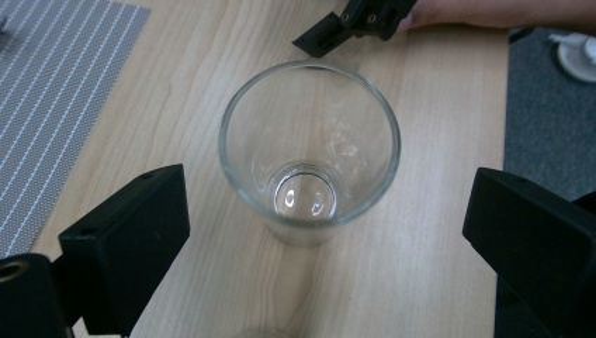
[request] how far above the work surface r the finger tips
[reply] 10.1 cm
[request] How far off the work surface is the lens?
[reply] 21.0 cm
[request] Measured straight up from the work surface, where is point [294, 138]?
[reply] 4.3 cm
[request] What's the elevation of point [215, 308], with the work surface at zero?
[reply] 0.0 cm
